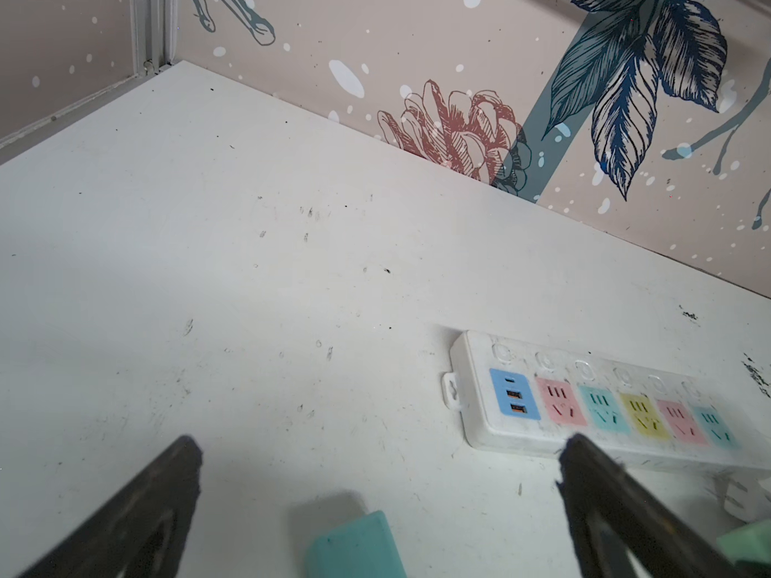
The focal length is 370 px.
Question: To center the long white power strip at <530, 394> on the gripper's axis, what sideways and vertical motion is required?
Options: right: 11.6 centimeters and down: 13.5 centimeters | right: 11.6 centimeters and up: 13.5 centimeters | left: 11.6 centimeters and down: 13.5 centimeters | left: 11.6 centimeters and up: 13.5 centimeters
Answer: right: 11.6 centimeters and down: 13.5 centimeters

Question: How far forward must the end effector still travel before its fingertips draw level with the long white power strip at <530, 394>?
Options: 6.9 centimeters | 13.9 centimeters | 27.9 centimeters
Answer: 13.9 centimeters

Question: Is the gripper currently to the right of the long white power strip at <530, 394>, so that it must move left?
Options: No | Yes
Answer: No

